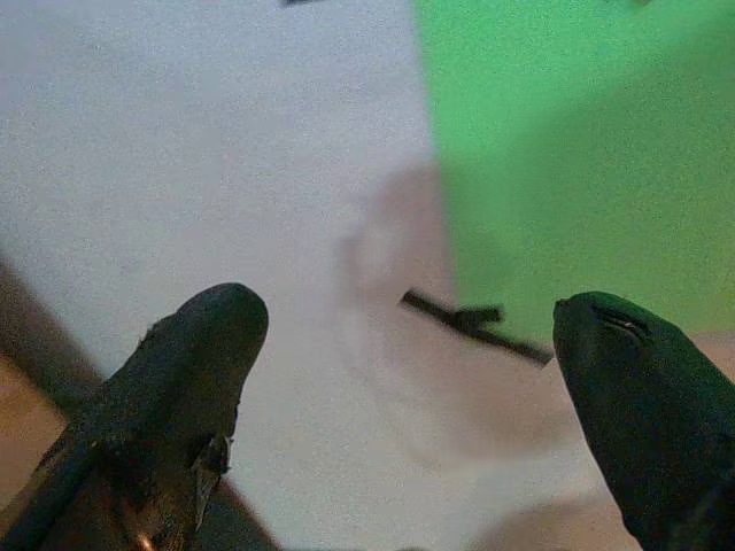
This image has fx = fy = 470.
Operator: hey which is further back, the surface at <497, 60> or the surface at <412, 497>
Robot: surface at <412, 497>
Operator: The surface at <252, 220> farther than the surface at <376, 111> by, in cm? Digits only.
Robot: 5.6
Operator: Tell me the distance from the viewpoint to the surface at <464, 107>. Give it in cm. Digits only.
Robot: 24.3
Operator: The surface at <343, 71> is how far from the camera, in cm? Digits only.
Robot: 24.5
